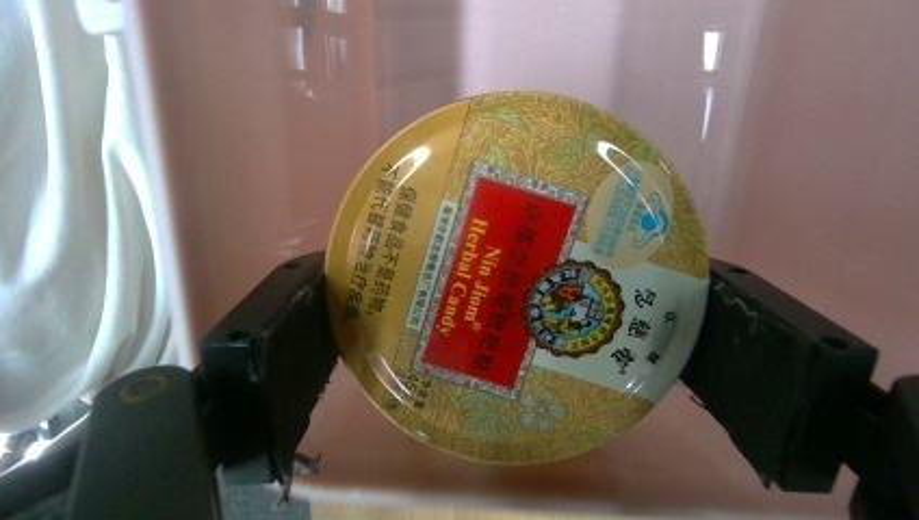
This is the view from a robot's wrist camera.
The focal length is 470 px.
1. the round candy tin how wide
~2.6 inches.
